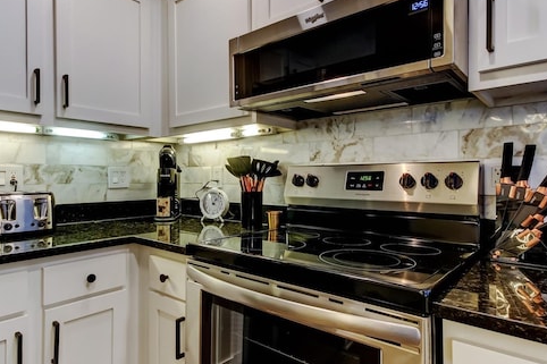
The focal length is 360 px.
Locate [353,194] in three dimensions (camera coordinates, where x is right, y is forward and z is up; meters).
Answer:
(0.32, 1.51, -0.05)

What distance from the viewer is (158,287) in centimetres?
148

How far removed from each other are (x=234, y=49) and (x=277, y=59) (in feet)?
0.79

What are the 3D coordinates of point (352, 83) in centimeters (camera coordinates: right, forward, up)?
(25, 116, 32)

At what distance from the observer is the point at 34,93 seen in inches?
58.0

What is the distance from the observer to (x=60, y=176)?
1.85 m

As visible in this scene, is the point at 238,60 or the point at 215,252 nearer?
the point at 215,252

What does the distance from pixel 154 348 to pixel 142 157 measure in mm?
1180

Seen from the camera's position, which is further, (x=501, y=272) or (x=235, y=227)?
(x=235, y=227)

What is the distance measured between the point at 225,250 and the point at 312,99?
0.64 meters

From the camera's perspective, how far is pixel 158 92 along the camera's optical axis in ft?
6.42

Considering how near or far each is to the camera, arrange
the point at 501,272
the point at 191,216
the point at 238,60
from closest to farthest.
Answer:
the point at 501,272 → the point at 238,60 → the point at 191,216

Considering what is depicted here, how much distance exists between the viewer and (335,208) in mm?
1581

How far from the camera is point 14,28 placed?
1.41 meters

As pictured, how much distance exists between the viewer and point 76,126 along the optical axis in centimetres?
164

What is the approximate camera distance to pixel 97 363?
1432 millimetres

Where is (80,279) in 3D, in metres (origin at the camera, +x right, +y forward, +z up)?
(-0.75, 1.37, -0.38)

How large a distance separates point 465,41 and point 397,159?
0.51m

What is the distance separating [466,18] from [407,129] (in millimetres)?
469

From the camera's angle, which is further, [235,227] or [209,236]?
[235,227]

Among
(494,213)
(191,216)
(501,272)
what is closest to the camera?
(501,272)

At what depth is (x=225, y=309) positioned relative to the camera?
119cm

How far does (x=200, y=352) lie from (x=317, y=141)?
101 cm
